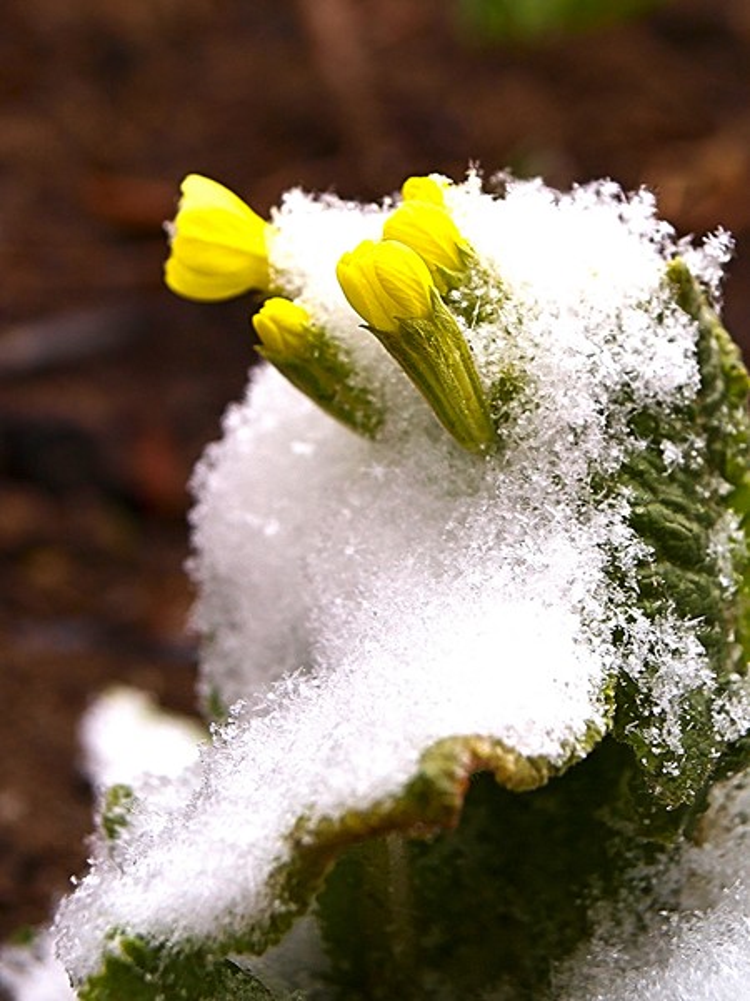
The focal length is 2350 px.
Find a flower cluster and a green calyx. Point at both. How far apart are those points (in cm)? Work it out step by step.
Flower cluster: at (369, 286), depth: about 19.7 cm
Green calyx: at (444, 374), depth: about 20.2 cm
Difference in the image plane: about 1.0 cm
Depth difference = 20.2 - 19.7 = 0.5 cm
Straight-line distance = sqrt(difference in the image plane^2 + depth difference^2) = sqrt(1.0^2 + 0.5^2) = 1.1 cm
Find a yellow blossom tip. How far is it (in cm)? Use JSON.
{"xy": [215, 244], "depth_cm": 21.6}
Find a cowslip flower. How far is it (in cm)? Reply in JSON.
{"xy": [419, 334], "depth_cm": 19.9}
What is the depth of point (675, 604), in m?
0.20
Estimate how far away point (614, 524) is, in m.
0.20
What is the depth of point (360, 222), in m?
0.22
